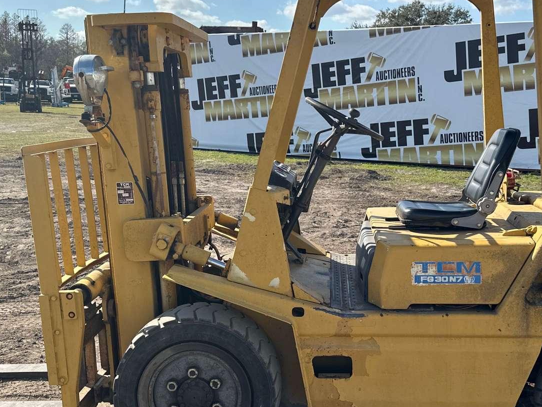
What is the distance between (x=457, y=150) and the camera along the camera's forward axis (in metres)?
16.0

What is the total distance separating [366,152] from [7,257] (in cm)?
1082

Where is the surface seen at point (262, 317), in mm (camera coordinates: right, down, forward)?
(-47, 682, 3905)

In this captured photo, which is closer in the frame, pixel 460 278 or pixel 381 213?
pixel 460 278

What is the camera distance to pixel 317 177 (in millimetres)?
4330

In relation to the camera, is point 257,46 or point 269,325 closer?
point 269,325

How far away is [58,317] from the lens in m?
3.87

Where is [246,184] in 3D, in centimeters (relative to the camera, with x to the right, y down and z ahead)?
(-54, -41, 1450)

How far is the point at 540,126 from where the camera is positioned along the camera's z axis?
3.39m

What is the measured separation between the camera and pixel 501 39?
14605mm

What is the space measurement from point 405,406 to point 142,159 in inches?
84.7

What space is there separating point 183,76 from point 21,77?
4781cm

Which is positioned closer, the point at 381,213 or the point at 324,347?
the point at 324,347

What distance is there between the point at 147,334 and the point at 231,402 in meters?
0.62

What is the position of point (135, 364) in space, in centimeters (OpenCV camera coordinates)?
(-77, 92, 372)

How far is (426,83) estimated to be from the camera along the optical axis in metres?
16.3

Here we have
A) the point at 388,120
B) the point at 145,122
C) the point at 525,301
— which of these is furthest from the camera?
the point at 388,120

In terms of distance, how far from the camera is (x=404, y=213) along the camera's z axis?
396 cm

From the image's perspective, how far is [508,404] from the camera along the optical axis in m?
3.58

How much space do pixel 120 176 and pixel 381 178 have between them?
11.4 metres

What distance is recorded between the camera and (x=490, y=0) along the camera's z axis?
451 cm

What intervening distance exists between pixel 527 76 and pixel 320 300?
12.5 meters

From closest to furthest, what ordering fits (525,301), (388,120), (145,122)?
(525,301) → (145,122) → (388,120)
